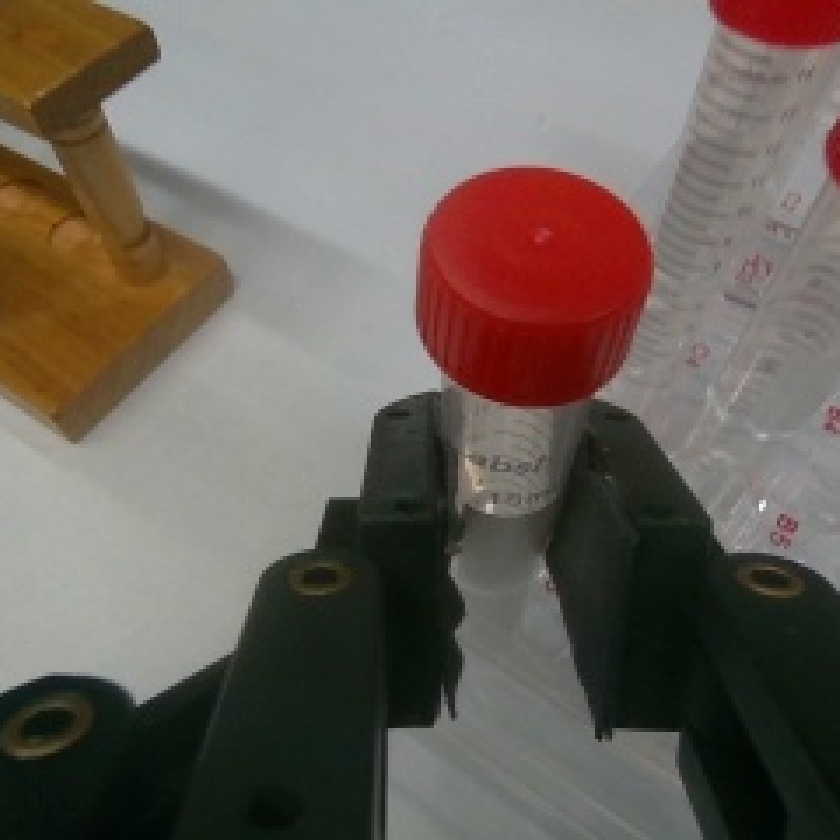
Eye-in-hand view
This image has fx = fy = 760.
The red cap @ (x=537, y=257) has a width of 0.6 in.
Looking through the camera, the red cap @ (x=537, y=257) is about 2.1 in away.
